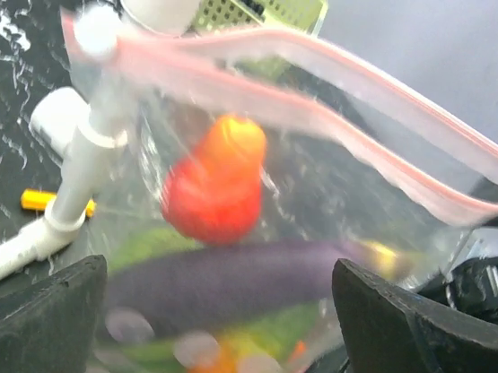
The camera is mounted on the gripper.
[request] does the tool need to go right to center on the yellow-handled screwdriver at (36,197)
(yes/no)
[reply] no
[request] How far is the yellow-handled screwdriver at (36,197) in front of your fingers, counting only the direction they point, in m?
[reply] around 0.166 meters
